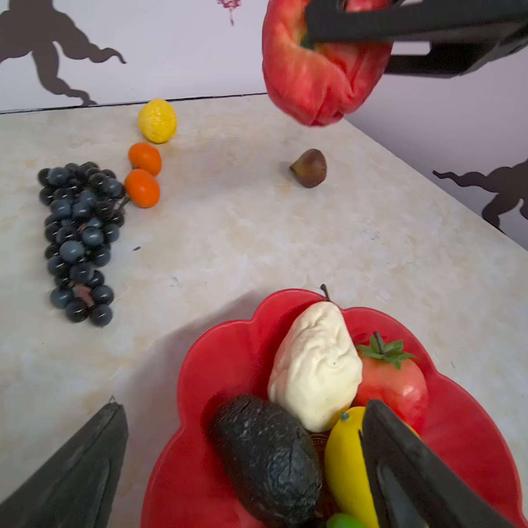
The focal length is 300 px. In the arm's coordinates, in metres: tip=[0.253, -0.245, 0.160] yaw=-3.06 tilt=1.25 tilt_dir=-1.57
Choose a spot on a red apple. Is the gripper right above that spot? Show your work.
Red apple: pixel (312, 77)
Spot straight below the gripper: (196, 487)
Gap right in the image ≈ 0.023 m
Gap up in the image ≈ 0.126 m
Image right, in the arm's axes = (cos(yaw), sin(yaw)) = (cos(-3.06), sin(-3.06)) = (-0.997, -0.082)
Image up, in the arm's axes = (-sin(yaw), cos(yaw)) = (0.082, -0.997)
Move = gap right × image right + gap up × image up = 0.023 × (-0.997, -0.082) + 0.126 × (0.082, -0.997) = (-0.013, -0.128) m
Goal = tip + move = (0.253, -0.245) + (-0.013, -0.128) = (0.240, -0.373) m
Distance to move = √((-0.013)² + (-0.128)²) = 0.129 m
Lined up (within 0.02 m)? 0.129 ≥ 0.02, so no
